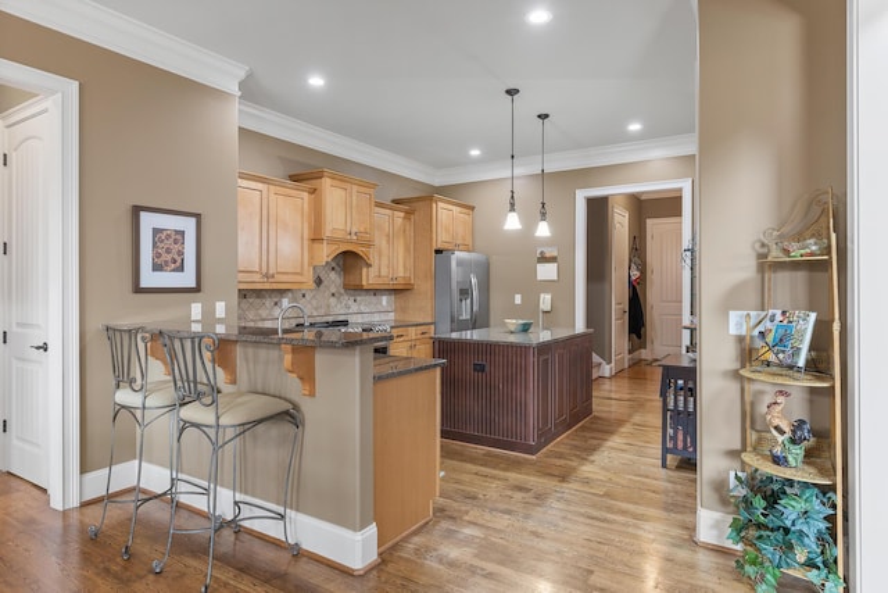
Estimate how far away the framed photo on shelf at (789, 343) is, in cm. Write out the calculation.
Edge pixels: (754, 334), (813, 334)
Actual size: about 25.3 cm
Size in pixels = 813 - 754 = 59 px
Focal length: about 510 px
Distance from the camera = focal length * actual size / size in pixels = 510 * 25.3 / 59 = 218.7 cm
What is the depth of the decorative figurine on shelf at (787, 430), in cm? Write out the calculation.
Edge pixels: (782, 389), (795, 467)
Actual size: about 33.7 cm
Size in pixels = sqrt((795 - 782)^2 + (467 - 389)^2) = 79 px
Distance from the camera = focal length * actual size / size in pixels = 510 * 33.7 / 79 = 217.6 cm
